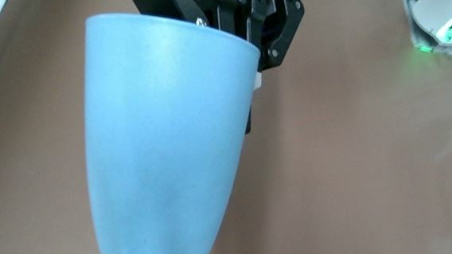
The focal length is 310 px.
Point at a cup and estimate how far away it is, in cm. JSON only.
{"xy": [170, 82], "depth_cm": 12.8}
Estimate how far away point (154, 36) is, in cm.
12.5
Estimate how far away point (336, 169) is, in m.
0.58
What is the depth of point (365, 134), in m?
0.63
